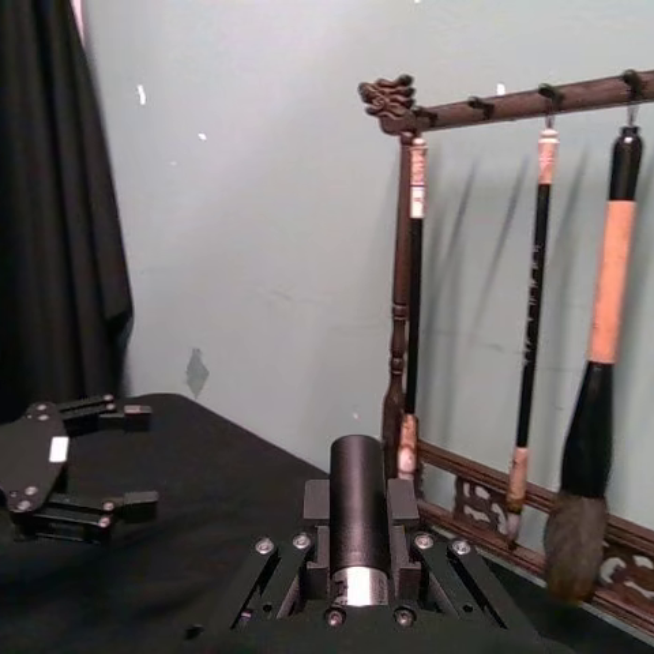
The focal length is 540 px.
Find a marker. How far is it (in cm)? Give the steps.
Position in the image: (360, 506)
Edge pixels: (328, 521), (387, 520)
Span in the image = sqrt((387 - 328)^2 + (521 - 520)^2) = 59 px
Real span ≈ 1.6 cm
Distance = focal length * real span / span in the image = 540 * 1.6 / 59 = 14.6 cm
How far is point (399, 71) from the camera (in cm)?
44.6
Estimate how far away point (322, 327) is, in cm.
56.0
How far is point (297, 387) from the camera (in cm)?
60.7
